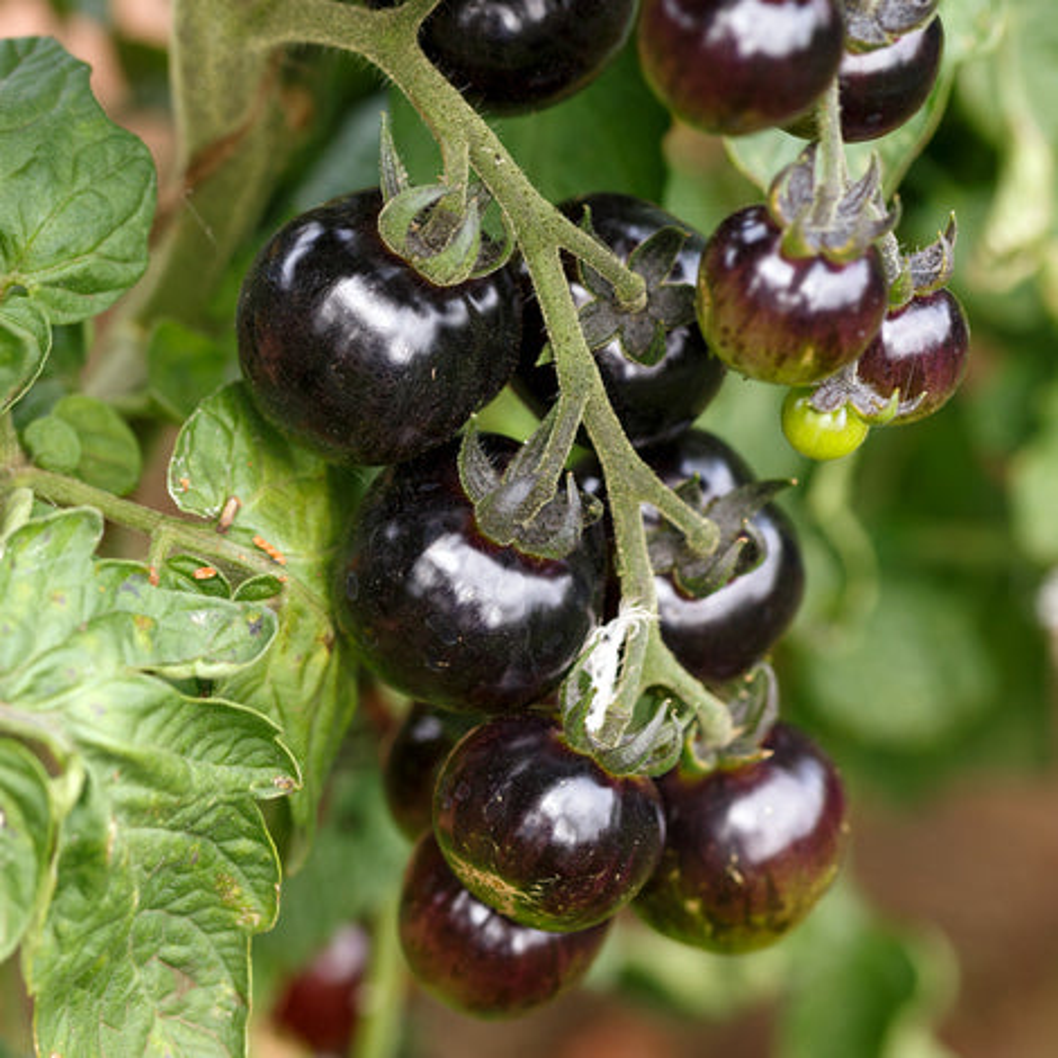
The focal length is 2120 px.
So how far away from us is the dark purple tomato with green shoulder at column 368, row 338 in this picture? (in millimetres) 255 millimetres
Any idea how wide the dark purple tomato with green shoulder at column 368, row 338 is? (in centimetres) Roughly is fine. 3 centimetres
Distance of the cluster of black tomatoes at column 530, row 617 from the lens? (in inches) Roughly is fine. 10 inches
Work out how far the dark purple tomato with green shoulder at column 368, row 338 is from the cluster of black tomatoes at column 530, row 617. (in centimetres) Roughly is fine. 4 centimetres
